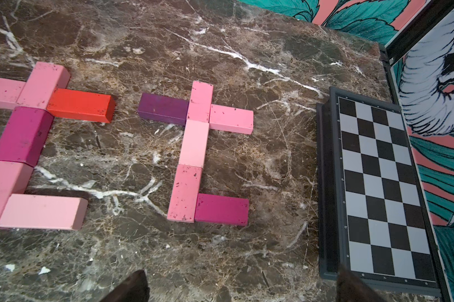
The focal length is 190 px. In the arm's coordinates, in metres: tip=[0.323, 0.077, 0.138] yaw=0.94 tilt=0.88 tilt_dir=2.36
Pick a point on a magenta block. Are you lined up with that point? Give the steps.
Magenta block: pixel (218, 209)
Where the gripper would land if lowered vertically: (220, 266)
Gap right in the picture ~ -0.007 m
Gap up in the picture ~ 0.055 m
Picture right, in the arm's axes = (cos(yaw), sin(yaw)) = (cos(0.94), sin(0.94)) = (0.590, 0.808)
Picture up, in the arm's axes = (-sin(yaw), cos(yaw)) = (-0.808, 0.590)
Move = gap right * picture right + gap up * picture up = -0.007 * (0.590, 0.808) + 0.055 * (-0.808, 0.590) = (-0.049, 0.027) m
New position = tip + move = (0.323, 0.077) + (-0.049, 0.027) = (0.274, 0.104) m
Distance to move = sqrt((-0.049)**2 + 0.027**2) = 0.056 m
Lined up (within 0.02 m)? 0.056 >= 0.02, so no
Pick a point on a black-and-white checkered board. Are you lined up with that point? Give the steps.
Black-and-white checkered board: pixel (389, 253)
Where the gripper would land if lowered vertically: (220, 266)
Gap right in the picture ~ 0.193 m
Gap up in the picture ~ 0.014 m
Picture right, in the arm's axes = (cos(yaw), sin(yaw)) = (cos(0.94), sin(0.94)) = (0.590, 0.808)
Picture up, in the arm's axes = (-sin(yaw), cos(yaw)) = (-0.808, 0.590)
Move = gap right * picture right + gap up * picture up = 0.193 * (0.590, 0.808) + 0.014 * (-0.808, 0.590) = (0.103, 0.164) m
New position = tip + move = (0.323, 0.077) + (0.103, 0.164) = (0.426, 0.241) m
Distance to move = sqrt(0.103**2 + 0.164**2) = 0.194 m
Lined up (within 0.02 m)? 0.194 >= 0.02, so no
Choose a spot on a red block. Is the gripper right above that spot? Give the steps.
Red block: pixel (74, 105)
Where the gripper would land if lowered vertically: (220, 266)
Gap right in the picture ~ -0.181 m
Gap up in the picture ~ 0.160 m
Picture right, in the arm's axes = (cos(yaw), sin(yaw)) = (cos(0.94), sin(0.94)) = (0.590, 0.808)
Picture up, in the arm's axes = (-sin(yaw), cos(yaw)) = (-0.808, 0.590)
Move = gap right * picture right + gap up * picture up = -0.181 * (0.590, 0.808) + 0.160 * (-0.808, 0.590) = (-0.236, -0.052) m
New position = tip + move = (0.323, 0.077) + (-0.236, -0.052) = (0.087, 0.025) m
Distance to move = sqrt((-0.236)**2 + (-0.052)**2) = 0.242 m
Lined up (within 0.02 m)? 0.242 >= 0.02, so no
